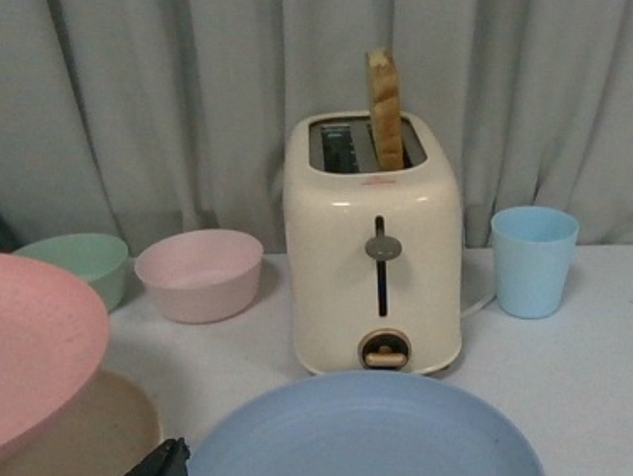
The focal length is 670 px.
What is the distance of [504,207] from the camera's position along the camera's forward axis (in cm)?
68.1

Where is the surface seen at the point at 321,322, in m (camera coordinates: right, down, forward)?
(0.004, 0.062, 0.493)

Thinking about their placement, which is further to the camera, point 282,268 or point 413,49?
point 282,268

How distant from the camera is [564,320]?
588mm

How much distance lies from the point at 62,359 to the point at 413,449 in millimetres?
232

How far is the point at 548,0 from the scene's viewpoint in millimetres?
575

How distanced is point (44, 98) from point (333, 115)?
0.876 ft

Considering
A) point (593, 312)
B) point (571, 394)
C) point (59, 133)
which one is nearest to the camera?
point (571, 394)

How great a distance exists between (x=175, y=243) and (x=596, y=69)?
1.428 ft

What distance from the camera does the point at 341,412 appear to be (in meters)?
0.48

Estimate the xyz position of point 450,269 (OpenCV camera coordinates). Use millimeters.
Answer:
(100, 24, 489)

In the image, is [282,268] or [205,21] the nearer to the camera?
[205,21]

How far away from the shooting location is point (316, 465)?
44.2 cm

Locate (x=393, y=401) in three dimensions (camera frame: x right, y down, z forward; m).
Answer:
(0.057, 0.119, 0.478)

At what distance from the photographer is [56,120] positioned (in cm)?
66.3

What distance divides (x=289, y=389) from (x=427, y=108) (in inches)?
11.60

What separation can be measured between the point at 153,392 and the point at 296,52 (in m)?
0.31

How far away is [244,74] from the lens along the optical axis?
624 millimetres

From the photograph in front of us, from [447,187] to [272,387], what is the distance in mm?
210

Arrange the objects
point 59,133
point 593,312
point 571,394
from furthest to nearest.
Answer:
1. point 59,133
2. point 593,312
3. point 571,394

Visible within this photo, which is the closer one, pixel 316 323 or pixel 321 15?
pixel 316 323

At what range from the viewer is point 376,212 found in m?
0.45

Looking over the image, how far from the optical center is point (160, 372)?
56.0cm
